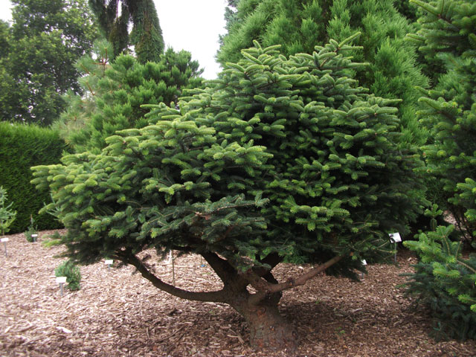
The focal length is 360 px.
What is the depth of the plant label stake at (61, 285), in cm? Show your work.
Edge pixels: (62, 276), (60, 295)
Real size ≈ 22.6 cm
Apparent size = sqrt((62 - 60)^2 + (295 - 276)^2) = 19 px
Distance = focal length * real size / apparent size = 360 * 22.6 / 19 = 428.2 cm
